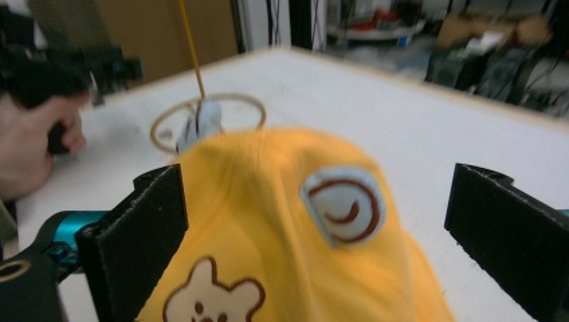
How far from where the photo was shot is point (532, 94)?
5.671ft

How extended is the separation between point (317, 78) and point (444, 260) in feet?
1.25

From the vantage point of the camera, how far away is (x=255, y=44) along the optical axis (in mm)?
2117

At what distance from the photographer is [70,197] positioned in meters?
0.30

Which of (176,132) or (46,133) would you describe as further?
(176,132)

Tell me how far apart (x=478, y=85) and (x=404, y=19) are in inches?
68.07

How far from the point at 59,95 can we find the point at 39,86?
1.6 cm

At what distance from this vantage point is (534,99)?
1.70 meters

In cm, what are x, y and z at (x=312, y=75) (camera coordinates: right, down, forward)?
(5.1, -15.5, 53.4)

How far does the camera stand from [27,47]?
0.933 ft

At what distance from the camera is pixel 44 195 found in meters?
0.30

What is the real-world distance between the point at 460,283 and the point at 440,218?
0.06 metres

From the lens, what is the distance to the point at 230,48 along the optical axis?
2.04m

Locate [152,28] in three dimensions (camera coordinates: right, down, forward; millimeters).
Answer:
(-783, -783, 1720)

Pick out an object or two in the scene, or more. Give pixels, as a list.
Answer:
- hat (282,222)

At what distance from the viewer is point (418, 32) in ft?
9.86

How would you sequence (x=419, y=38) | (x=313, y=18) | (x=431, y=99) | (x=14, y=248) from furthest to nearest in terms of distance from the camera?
(x=419, y=38) → (x=313, y=18) → (x=431, y=99) → (x=14, y=248)

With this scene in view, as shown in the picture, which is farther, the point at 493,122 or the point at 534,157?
the point at 493,122
